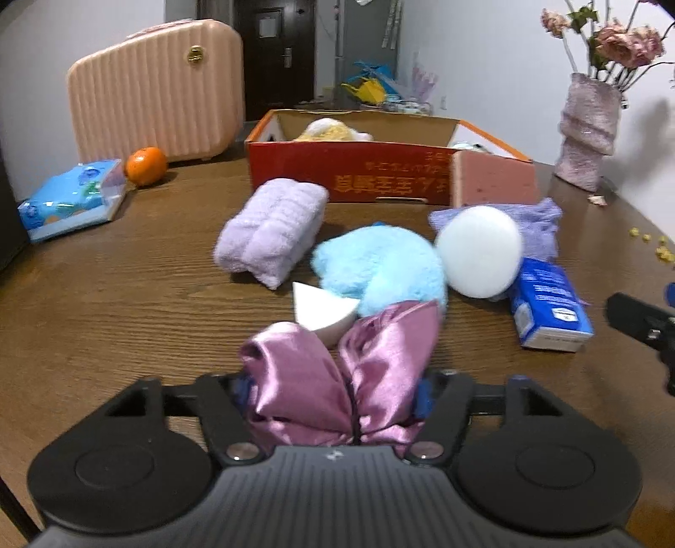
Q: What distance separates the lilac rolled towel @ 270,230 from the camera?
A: 8.0in from the camera.
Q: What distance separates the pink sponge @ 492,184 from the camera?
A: 10.7in from the camera.
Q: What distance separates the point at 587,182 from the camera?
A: 18.4in from the camera.
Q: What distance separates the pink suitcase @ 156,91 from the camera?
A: 13.8in from the camera.
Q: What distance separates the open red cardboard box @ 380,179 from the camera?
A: 12.3in from the camera.
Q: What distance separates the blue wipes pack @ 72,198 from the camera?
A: 10.3in from the camera.
